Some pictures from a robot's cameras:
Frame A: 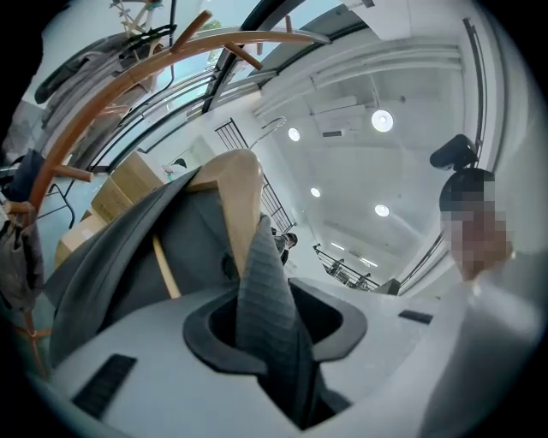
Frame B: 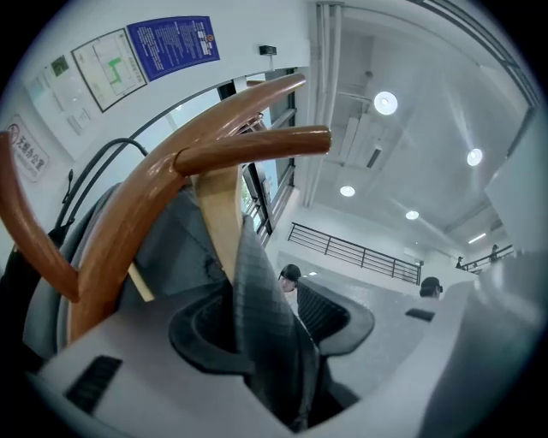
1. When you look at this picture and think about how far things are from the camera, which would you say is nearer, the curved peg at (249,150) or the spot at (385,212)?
The curved peg at (249,150).
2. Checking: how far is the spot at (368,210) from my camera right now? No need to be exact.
4.8 meters.
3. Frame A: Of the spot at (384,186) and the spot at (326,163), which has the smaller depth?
The spot at (384,186).
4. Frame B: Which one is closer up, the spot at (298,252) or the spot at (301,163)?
The spot at (301,163).
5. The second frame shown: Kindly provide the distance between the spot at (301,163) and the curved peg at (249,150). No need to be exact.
4.1 meters.
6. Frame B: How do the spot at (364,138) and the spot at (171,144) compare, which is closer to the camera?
The spot at (171,144).
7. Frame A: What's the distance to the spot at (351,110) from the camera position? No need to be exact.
2.6 meters.
